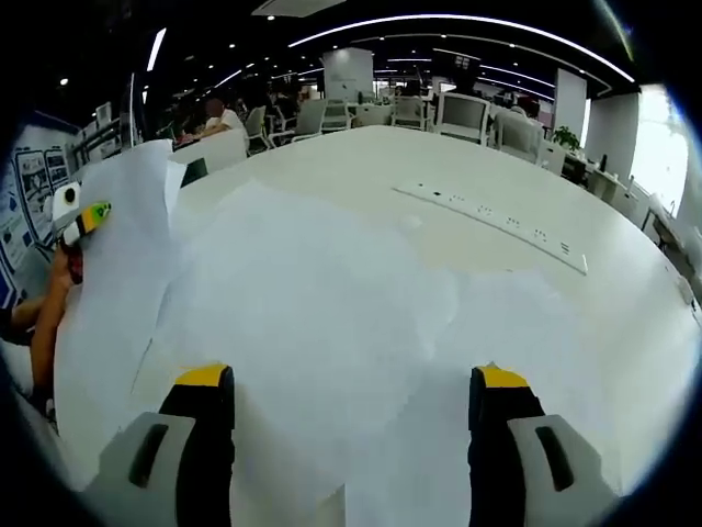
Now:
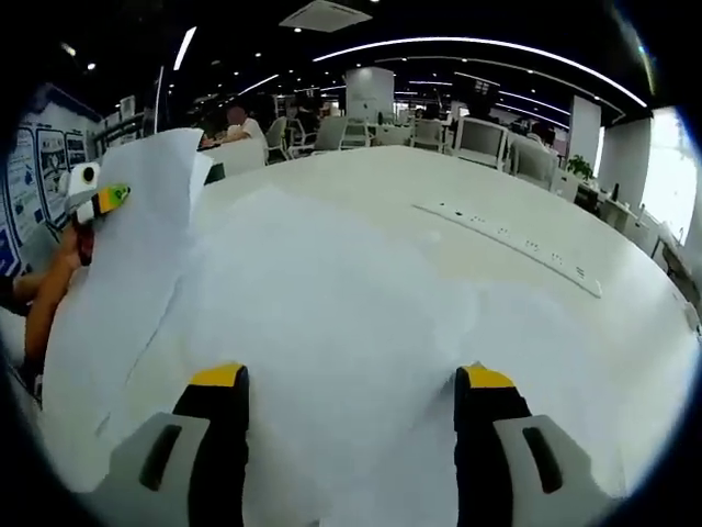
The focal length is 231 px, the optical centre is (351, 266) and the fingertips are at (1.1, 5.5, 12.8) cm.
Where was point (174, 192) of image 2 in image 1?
[151, 204]
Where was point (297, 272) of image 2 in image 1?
[280, 269]
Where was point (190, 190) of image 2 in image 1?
[165, 200]
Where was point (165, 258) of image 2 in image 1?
[152, 269]
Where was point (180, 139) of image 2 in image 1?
[151, 153]
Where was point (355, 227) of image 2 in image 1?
[335, 218]
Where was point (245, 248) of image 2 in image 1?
[228, 249]
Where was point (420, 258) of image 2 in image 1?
[400, 245]
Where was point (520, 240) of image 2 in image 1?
[501, 218]
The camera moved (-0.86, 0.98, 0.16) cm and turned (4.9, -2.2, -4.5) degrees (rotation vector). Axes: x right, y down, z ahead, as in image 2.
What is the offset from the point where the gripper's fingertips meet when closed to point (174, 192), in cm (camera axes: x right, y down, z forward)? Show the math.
Match in image 1: (151, 204)
Lens distortion: too large to triangulate
Estimated depth ≈ 15.2 cm
Right of the camera ≈ -15.5 cm
Down from the camera ≈ -6.5 cm
Offset = (right, down, depth) − fingertips = (-15.5, -6.5, 15.2) − (1.1, 5.5, 12.8) = (-16.6, -12.0, 2.4) cm
Would closing now pinch that exact spot? no
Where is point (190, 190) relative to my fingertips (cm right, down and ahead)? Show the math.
Match in image 1: (165, 200)
Lens distortion: too large to triangulate
Estimated depth ≈ 16.2 cm
Right of the camera ≈ -14.4 cm
Down from the camera ≈ -6.8 cm
Offset = (right, down, depth) − fingertips = (-14.4, -6.8, 16.2) − (1.1, 5.5, 12.8) = (-15.5, -12.3, 3.4) cm
Would closing now pinch that exact spot? no
